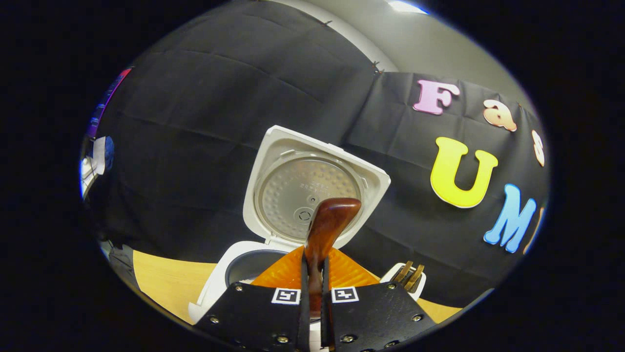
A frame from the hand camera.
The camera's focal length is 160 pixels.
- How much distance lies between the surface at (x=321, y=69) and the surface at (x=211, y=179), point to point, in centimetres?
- 98.0 cm
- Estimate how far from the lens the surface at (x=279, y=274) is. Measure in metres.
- 0.088 m
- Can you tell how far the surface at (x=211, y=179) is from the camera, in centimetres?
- 69.9 cm
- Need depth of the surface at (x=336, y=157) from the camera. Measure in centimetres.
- 23.8 cm
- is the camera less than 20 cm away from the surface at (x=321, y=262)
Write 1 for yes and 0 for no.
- 1
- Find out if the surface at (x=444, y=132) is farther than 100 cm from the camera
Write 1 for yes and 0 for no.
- 0
